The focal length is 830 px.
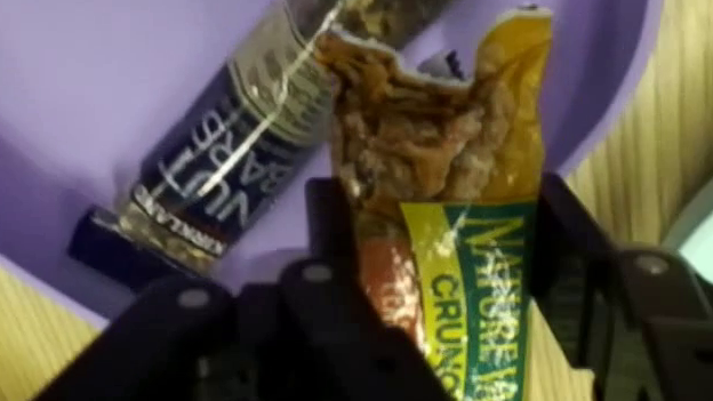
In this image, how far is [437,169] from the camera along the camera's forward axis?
6.09 inches

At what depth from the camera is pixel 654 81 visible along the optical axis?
23.0 cm

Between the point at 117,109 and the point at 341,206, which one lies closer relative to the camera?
the point at 341,206

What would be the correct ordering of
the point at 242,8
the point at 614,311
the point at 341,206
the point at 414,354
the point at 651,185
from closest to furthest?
1. the point at 414,354
2. the point at 614,311
3. the point at 341,206
4. the point at 242,8
5. the point at 651,185

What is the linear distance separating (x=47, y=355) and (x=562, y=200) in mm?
194

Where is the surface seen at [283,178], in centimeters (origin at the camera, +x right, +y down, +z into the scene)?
(-1.9, -0.6, 21.7)

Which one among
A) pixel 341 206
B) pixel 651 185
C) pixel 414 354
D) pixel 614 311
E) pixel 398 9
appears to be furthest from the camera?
pixel 651 185

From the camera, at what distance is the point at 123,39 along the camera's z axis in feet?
0.724

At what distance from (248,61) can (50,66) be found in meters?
0.060

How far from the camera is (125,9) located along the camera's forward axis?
0.217 m

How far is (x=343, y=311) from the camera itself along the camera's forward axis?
11.2 centimetres

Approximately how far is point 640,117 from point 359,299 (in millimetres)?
147

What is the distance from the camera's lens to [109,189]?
0.243 meters

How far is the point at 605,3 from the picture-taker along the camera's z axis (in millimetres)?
203

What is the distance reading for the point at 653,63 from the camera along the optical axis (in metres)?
0.228

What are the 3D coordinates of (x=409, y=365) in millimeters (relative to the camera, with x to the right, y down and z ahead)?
(6, 19, 98)

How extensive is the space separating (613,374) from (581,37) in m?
0.107

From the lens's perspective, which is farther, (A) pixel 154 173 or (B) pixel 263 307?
(A) pixel 154 173

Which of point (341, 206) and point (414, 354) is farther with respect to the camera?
point (341, 206)

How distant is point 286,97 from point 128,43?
0.169 feet

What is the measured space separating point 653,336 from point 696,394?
12mm

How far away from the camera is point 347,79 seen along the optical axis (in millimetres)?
159

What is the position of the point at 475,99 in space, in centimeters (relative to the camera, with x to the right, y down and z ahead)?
(2.2, -1.9, 15.5)
